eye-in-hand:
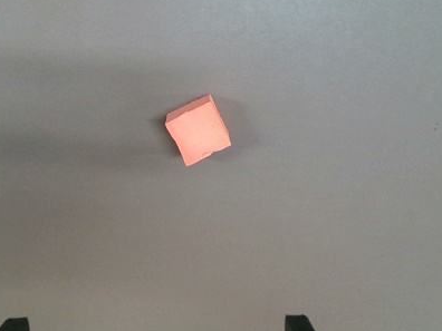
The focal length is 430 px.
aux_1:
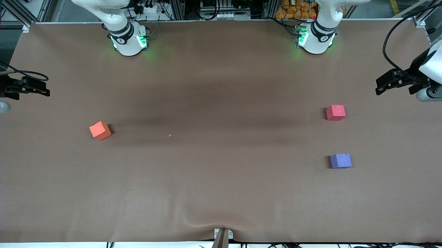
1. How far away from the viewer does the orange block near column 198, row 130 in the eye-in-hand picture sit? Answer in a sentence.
The estimated depth of the orange block near column 198, row 130 in the eye-in-hand picture from the camera is 518mm.
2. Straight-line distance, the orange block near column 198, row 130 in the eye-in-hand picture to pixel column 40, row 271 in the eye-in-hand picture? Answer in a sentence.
The estimated distance from pixel column 40, row 271 in the eye-in-hand picture to the orange block near column 198, row 130 in the eye-in-hand picture is 335mm.
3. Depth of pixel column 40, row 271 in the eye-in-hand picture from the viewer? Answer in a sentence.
From the lens, pixel column 40, row 271 in the eye-in-hand picture is about 629mm away.
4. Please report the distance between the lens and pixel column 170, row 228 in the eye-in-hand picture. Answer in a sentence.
In camera coordinates, pixel column 170, row 228 in the eye-in-hand picture has a depth of 619mm.
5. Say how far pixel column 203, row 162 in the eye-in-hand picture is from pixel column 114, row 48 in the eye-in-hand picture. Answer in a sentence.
The real-world distance between pixel column 203, row 162 in the eye-in-hand picture and pixel column 114, row 48 in the eye-in-hand picture is approximately 190mm.
